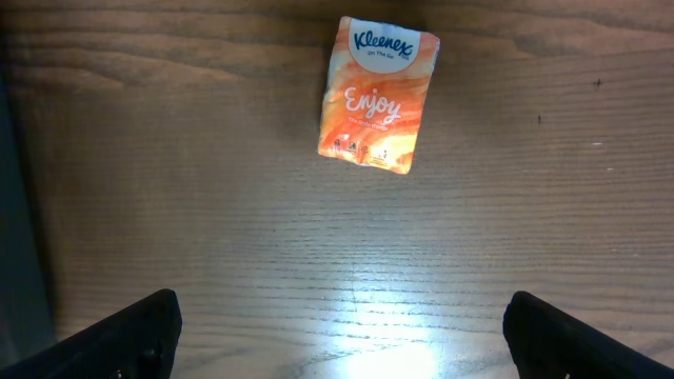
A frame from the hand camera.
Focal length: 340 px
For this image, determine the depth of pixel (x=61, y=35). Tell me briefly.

Depth: 8.3 in.

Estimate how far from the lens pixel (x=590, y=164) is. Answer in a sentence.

I'd say 8.1 in.

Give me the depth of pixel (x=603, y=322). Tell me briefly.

Around 8.7 in.

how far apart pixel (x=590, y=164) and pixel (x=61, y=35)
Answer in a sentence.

It's about 13.2 in.

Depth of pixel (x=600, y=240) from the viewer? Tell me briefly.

8.4 in from the camera.

